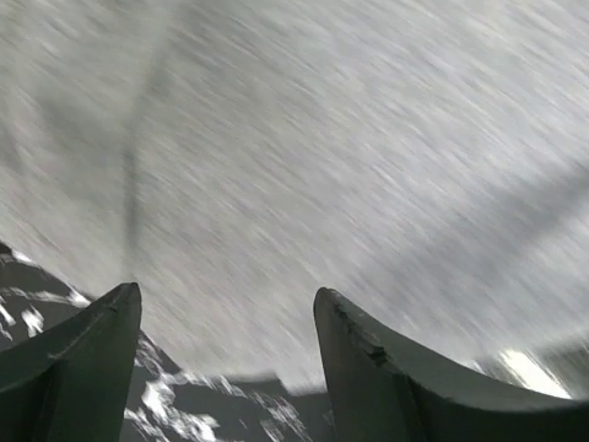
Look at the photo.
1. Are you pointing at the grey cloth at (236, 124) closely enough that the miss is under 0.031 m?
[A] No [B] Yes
[B]
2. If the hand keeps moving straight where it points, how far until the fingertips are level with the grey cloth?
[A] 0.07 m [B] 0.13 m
[A]
